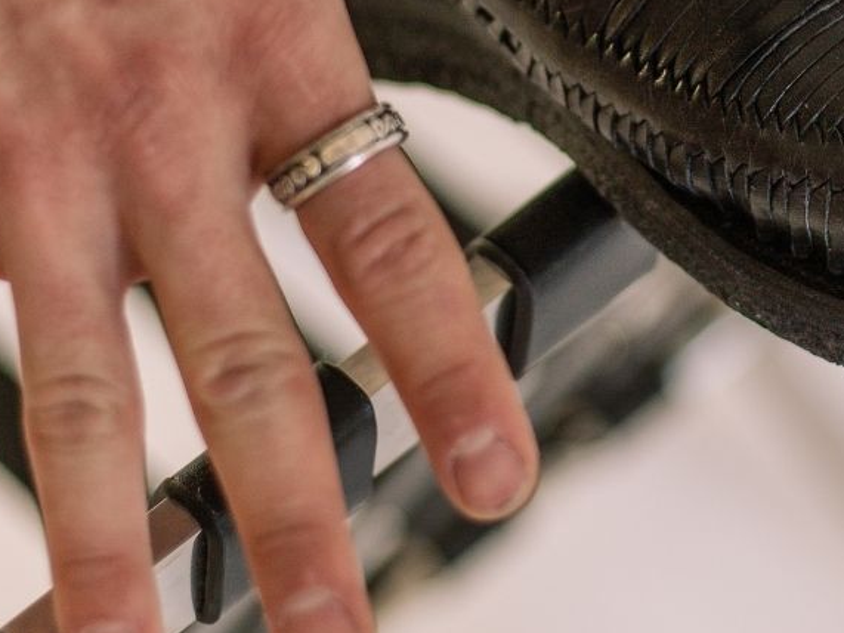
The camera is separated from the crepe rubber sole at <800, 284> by fifty-seven centimetres.
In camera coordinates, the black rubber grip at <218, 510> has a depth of fifty-four centimetres.
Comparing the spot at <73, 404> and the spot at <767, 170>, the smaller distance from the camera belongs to the spot at <73, 404>.
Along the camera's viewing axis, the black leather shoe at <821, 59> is fifty-seven centimetres out.
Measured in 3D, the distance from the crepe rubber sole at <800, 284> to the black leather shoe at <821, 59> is four centimetres.
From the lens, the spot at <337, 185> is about fifty-one centimetres away.
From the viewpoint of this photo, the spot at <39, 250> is forty-nine centimetres away.
